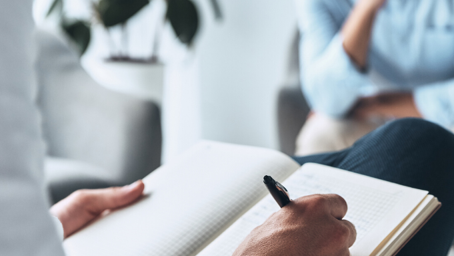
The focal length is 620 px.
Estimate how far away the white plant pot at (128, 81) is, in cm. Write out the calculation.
Edges: (82, 64), (164, 71)
True span ≈ 27.2 cm
Span in pixels = √((164 - 82)² + (71 - 64)²) = 82 px
Depth = focal length × true span / span in pixels = 620 × 27.2 / 82 = 205.7 cm
